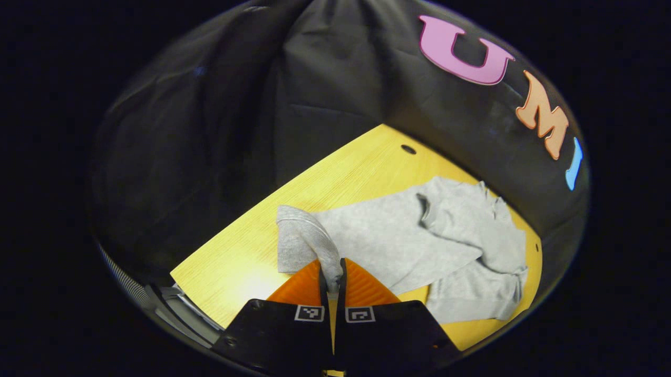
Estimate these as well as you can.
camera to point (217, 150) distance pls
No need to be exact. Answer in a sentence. Its depth is about 0.37 m.
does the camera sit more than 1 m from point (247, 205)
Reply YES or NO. NO
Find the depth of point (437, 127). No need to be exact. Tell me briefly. Looks like 0.46 m.
